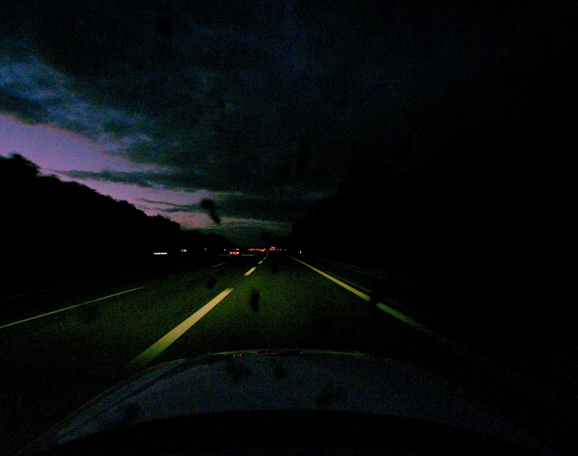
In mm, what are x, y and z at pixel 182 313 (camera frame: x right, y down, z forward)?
(-2556, 2041, 6211)

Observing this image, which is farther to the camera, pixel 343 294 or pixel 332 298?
pixel 343 294

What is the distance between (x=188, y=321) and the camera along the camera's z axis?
549cm

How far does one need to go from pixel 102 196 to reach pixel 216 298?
69.6 metres

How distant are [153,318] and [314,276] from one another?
31.4 feet

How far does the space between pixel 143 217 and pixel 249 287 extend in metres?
79.8

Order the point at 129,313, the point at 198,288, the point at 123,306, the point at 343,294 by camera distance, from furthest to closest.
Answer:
the point at 198,288 → the point at 343,294 → the point at 123,306 → the point at 129,313

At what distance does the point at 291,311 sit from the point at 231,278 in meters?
7.79

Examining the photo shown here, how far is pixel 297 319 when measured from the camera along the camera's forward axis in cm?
566

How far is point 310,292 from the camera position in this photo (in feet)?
29.6

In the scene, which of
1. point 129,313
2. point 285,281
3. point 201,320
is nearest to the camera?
point 201,320

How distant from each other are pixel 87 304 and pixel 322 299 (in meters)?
6.82

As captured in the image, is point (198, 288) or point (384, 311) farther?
point (198, 288)

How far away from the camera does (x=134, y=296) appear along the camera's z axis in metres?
8.76

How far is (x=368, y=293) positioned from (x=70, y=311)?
8500mm

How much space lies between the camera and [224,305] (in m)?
7.16

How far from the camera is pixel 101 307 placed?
7.00 m

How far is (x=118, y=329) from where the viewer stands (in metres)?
4.94

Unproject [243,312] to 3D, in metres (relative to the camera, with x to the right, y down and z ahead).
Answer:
(-1.09, 2.02, 6.33)

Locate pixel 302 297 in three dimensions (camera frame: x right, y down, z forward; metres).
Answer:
(0.40, 2.13, 8.19)

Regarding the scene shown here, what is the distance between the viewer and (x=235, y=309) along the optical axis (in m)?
6.61

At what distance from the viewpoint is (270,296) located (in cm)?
857

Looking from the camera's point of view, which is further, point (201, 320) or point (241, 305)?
point (241, 305)
